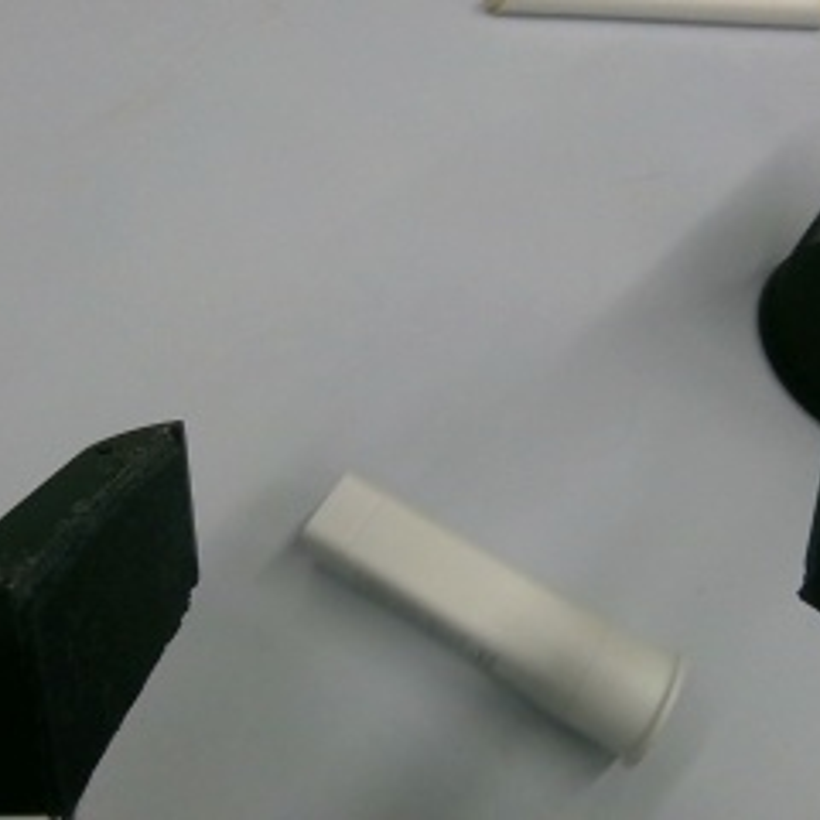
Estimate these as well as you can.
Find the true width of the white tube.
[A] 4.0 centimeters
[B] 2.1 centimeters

[B] 2.1 centimeters

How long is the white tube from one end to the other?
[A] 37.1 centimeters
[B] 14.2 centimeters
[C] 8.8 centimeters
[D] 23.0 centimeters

[C] 8.8 centimeters

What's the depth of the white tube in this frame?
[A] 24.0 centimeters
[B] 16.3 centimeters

[B] 16.3 centimeters

